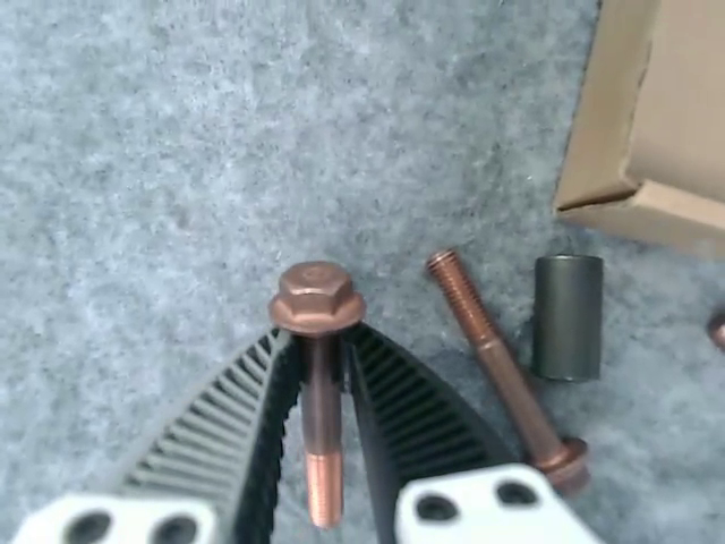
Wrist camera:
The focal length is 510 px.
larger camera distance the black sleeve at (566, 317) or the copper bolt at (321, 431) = black sleeve
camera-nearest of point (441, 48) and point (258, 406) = point (258, 406)
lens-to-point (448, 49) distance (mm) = 157
